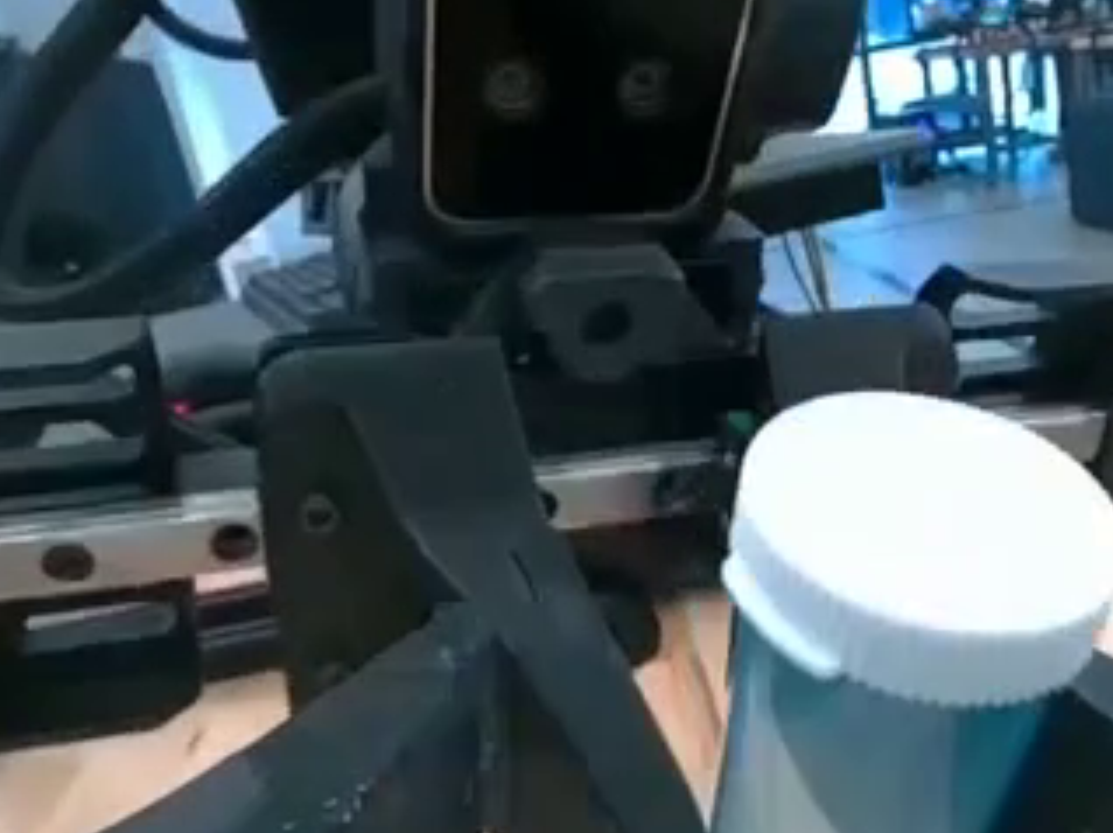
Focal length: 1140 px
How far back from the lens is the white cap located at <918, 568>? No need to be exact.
around 7 cm
